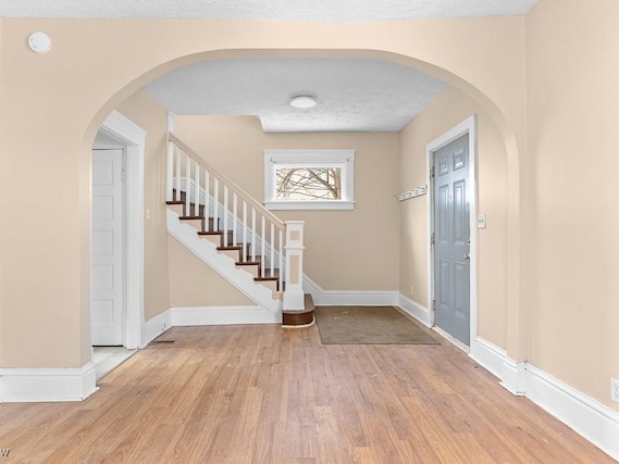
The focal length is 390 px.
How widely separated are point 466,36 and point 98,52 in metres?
2.52

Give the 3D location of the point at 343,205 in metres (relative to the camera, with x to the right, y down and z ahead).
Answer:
(0.51, -0.40, 6.06)

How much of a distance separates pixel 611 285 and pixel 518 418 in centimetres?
95

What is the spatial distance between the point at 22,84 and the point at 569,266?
12.0ft

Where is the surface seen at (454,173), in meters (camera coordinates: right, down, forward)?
(1.47, -0.60, 4.04)

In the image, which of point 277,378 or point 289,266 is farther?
point 289,266

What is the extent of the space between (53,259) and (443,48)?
9.85 ft

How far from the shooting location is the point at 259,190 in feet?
19.7

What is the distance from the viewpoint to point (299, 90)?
413 centimetres

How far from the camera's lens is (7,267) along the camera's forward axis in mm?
2540

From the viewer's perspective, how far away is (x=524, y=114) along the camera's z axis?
8.96ft

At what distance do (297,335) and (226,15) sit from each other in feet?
10.1

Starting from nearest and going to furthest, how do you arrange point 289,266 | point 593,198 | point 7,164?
point 593,198 → point 7,164 → point 289,266

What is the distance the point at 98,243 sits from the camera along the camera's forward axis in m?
3.77

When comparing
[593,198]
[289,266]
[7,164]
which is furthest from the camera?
[289,266]

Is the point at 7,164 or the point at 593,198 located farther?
the point at 7,164

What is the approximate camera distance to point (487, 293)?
330cm

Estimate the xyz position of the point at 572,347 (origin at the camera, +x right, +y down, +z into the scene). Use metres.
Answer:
(1.50, 0.66, 2.29)

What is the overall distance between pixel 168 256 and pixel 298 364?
2.28 meters

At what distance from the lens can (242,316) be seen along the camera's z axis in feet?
15.6

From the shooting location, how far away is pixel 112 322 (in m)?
3.78

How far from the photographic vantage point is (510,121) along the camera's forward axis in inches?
108
